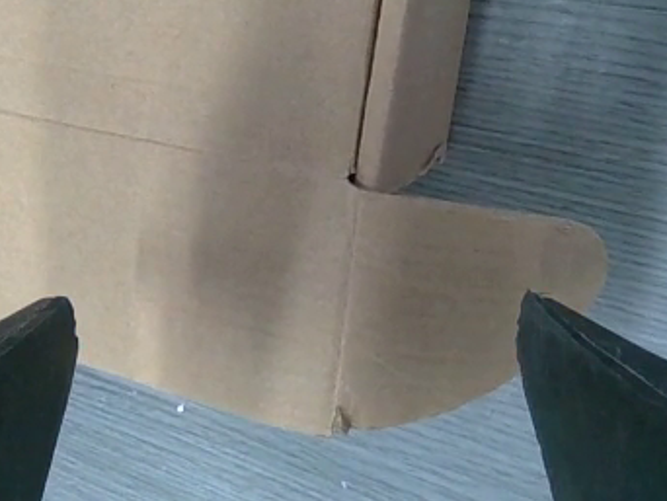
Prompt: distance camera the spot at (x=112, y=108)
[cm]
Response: 16.3

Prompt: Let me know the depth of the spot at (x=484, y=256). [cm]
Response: 15.3

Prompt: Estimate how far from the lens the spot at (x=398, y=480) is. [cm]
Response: 23.7

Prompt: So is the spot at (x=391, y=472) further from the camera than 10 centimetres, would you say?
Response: Yes.

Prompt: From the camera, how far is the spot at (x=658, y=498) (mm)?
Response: 94

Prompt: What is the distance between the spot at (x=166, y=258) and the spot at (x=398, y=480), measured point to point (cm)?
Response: 11.4

